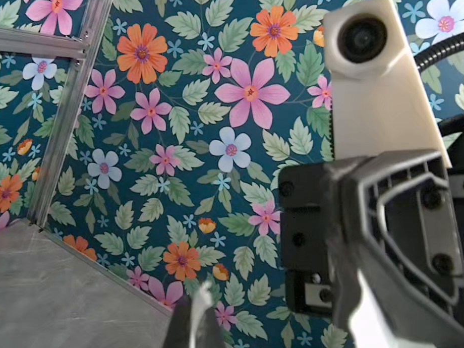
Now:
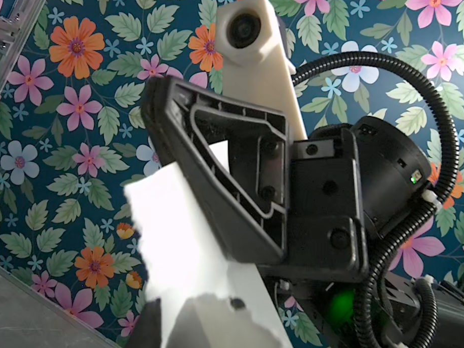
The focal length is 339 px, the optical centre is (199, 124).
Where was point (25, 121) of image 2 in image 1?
[104, 129]
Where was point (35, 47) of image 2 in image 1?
[105, 60]
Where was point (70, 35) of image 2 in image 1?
[135, 43]
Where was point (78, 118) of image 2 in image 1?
[151, 121]
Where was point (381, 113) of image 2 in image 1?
out of view
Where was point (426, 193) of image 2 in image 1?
moved
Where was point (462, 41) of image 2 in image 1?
out of view
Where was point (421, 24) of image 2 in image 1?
out of view
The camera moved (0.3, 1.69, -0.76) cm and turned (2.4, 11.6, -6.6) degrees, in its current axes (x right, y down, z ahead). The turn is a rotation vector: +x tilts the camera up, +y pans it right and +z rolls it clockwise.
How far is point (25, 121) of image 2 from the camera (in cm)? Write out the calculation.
Match in image 1: (104, 129)
Lens distortion: small
Corrected for the turn = (104, 129) rotated by (-2.4, -11.6, 6.6) degrees = (24, 128)
Parallax in y = 128 - 121 = 7 px, too small to triangulate
Estimated depth ~ 73.3 cm
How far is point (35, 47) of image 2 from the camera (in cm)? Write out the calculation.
Match in image 1: (105, 60)
Lens distortion: small, but non-square pixels can throw off triangulation
Estimated depth ~ 72.5 cm
